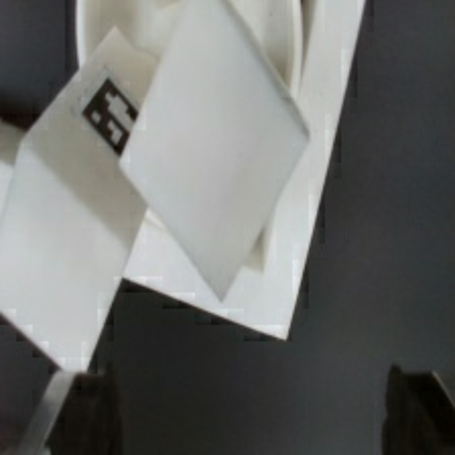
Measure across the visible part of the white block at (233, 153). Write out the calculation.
Actual span ≈ 3.8 cm
Endpoints: (141, 115), (287, 176)
Span in the image = √((287 − 141)² + (176 − 115)²) = 158 px
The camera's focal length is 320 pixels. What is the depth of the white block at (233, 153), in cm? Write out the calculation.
Distance from the camera = focal length × actual span / span in the image = 320 × 3.8 / 158 = 7.7 cm
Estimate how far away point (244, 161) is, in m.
0.082
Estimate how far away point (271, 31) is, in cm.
16.1
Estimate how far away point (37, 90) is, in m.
0.177
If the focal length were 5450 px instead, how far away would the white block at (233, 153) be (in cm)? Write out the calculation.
Distance from the camera = focal length × actual span / span in the image = 5450 × 3.8 / 158 = 131.1 cm
